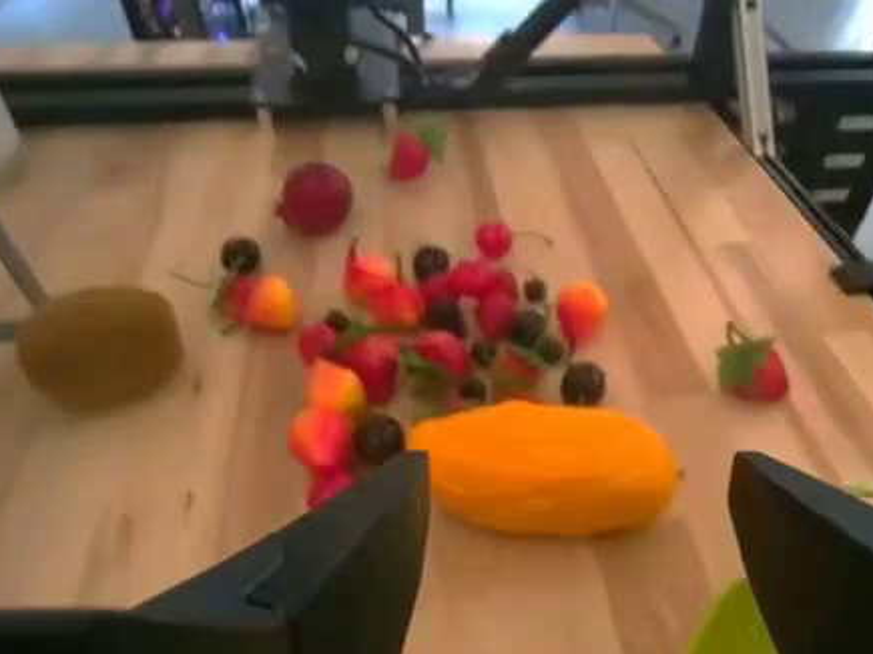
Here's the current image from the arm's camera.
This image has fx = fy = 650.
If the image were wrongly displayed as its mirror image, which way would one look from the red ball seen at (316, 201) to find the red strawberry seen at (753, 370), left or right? Left.
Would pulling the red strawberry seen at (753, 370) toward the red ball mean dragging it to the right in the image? No.
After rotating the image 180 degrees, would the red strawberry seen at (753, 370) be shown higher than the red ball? Yes.
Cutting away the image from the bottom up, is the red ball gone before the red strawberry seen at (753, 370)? No.
